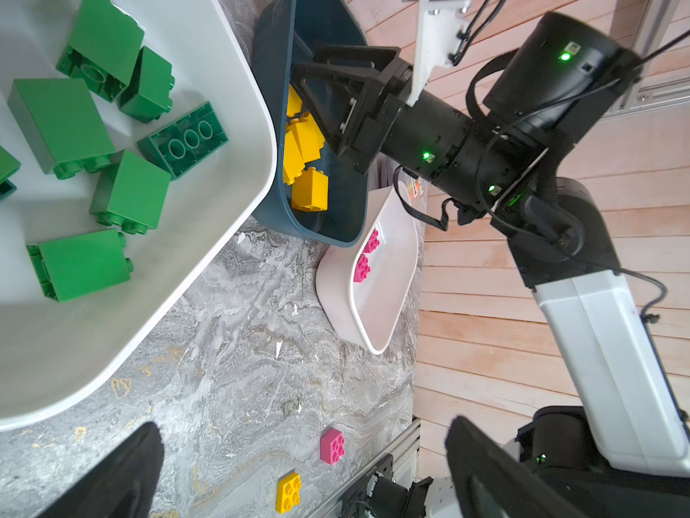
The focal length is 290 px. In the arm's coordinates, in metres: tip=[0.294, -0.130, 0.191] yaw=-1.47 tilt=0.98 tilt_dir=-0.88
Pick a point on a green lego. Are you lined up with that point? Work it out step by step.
Green lego: at (53, 105)
Going straight down, the gripper lands at: (102, 349)
Error right in the image ≈ -0.036 m
Error up in the image ≈ 0.133 m
Image right, in the arm's axes = (cos(yaw), sin(yaw)) = (cos(-1.47), sin(-1.47)) = (0.101, -0.995)
Image up, in the arm's axes = (-sin(yaw), cos(yaw)) = (0.995, 0.101)
Move = error right × image right + error up × image up = -0.036 × (0.101, -0.995) + 0.133 × (0.995, 0.101) = (0.129, 0.049) m
New position = tip + move = (0.294, -0.130) + (0.129, 0.049) = (0.423, -0.081) m
Length of the move = √(0.129² + 0.049²) = 0.138 m
Lined up (within 0.02 m)? 0.138 ≥ 0.02, so no
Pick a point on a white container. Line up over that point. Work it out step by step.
White container: at (4, 355)
Going straight down, the gripper lands at: (102, 349)
Error right in the image ≈ -0.049 m
Error up in the image ≈ 0.008 m (as if seen from straight overhead; perspective puts the point's pixel below the landing spot)
Image right, in the arm's axes = (cos(yaw), sin(yaw)) = (cos(-1.47), sin(-1.47)) = (0.101, -0.995)
Image up, in the arm's axes = (-sin(yaw), cos(yaw)) = (0.995, 0.101)
Move = error right × image right + error up × image up = -0.049 × (0.101, -0.995) + 0.008 × (0.995, 0.101) = (0.003, 0.050) m
New position = tip + move = (0.294, -0.130) + (0.003, 0.050) = (0.297, -0.080) m
Length of the move = √(0.003² + 0.050²) = 0.050 m
Lined up already (within 0.02 m)? 0.050 ≥ 0.02, so no
